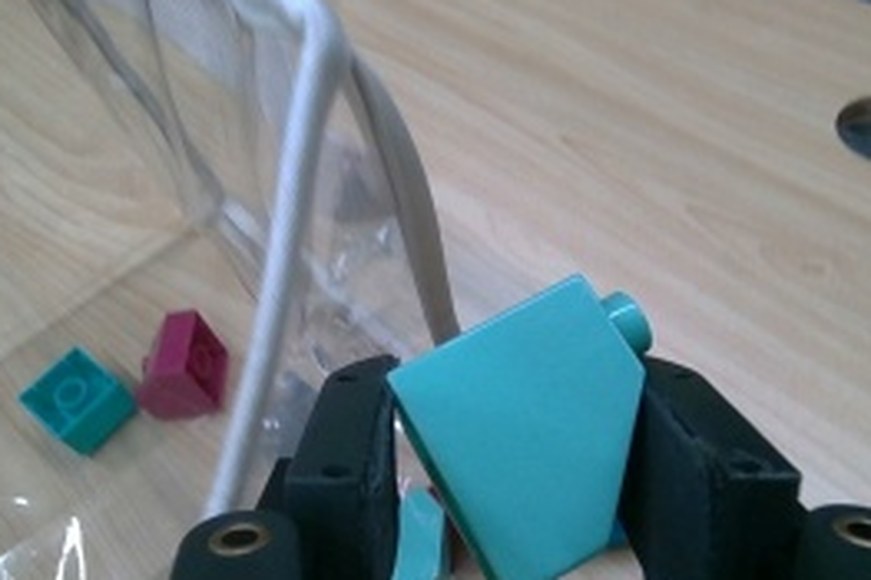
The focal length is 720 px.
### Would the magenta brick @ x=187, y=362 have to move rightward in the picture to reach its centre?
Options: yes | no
yes

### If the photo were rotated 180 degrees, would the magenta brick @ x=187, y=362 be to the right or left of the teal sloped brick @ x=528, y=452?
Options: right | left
right

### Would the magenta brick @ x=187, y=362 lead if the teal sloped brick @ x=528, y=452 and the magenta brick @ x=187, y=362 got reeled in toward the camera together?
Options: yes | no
no

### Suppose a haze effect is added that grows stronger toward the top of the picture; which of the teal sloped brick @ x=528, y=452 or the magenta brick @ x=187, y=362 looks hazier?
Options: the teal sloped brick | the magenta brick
the magenta brick

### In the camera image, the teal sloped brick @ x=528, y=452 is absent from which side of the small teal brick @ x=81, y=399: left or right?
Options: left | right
left

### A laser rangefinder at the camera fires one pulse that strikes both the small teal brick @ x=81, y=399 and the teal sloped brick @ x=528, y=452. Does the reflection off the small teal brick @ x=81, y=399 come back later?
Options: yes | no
yes

